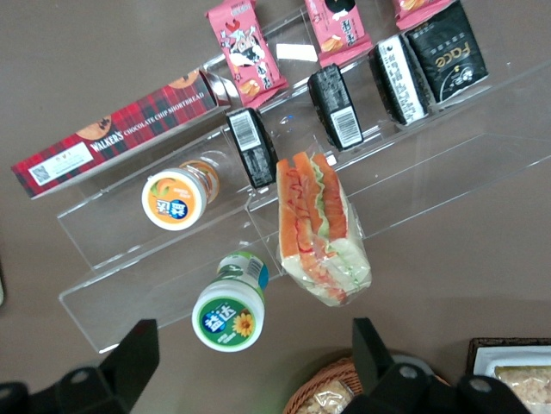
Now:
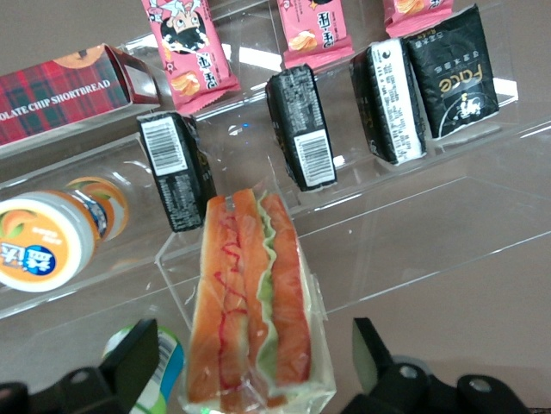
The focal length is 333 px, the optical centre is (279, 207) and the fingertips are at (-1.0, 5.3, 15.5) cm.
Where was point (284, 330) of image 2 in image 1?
[332, 219]
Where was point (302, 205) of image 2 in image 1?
[340, 161]
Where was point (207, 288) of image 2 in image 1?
[285, 207]
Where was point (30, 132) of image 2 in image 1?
[156, 133]
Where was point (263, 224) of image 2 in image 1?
[314, 171]
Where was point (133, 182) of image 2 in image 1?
[219, 162]
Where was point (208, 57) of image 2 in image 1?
[264, 66]
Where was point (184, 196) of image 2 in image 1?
[260, 162]
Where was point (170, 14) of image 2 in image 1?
[235, 40]
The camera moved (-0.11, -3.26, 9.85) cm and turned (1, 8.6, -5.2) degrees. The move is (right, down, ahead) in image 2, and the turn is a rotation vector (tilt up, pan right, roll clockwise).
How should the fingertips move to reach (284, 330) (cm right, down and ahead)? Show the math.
In image 1: (332, 219)
Lens distortion: small
With the camera's turn undone = (332, 219) rotated by (-1, -8.6, 5.2) degrees = (280, 227)
Disparity in y = 227 - 330 = -103 px
Pixels from centre = 227 - 207 = 20 px
Depth = (focal length * move down - pixels from centre * move ahead) / disparity = (333 * (-3.26) - 20 * 9.85) / (-103) = (-1085.58 - 197) / (-103) = -1282.58 / (-103) = 12.5 cm
Right of the camera = (x - centre x) * depth / focal length = (284 - 279) * 12.5 / 333 = 0.2 cm
Down from the camera = (y - centre y) * depth / focal length = (330 - 207) * 12.5 / 333 = 4.6 cm
Offset = (right, down, depth) - fingertips = (0.2, 4.6, 12.5) - (-1.0, 5.3, 15.5) = (1.2, -0.7, -3.0) cm
Between the fingers? maybe
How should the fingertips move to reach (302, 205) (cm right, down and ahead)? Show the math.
In image 1: (340, 161)
Lens distortion: small
With the camera's turn undone = (340, 161) rotated by (-1, -8.6, 5.2) degrees = (293, 171)
Disparity in y = 171 - 205 = -34 px
Pixels from centre = 171 - 207 = -36 px
Depth = (focal length * move down - pixels from centre * move ahead) / disparity = (333 * (-3.26) - (-36) * 9.85) / (-34) = (-1085.58 - (-354.6)) / (-34) = -730.98 / (-34) = 21.5 cm
Right of the camera = (x - centre x) * depth / focal length = (302 - 279) * 21.5 / 333 = 1.5 cm
Down from the camera = (y - centre y) * depth / focal length = (205 - 207) * 21.5 / 333 = -0.1 cm
Offset = (right, down, depth) - fingertips = (1.5, -0.1, 21.5) - (-1.0, 5.3, 15.5) = (2.5, -5.4, 6.0) cm
Between the fingers? no
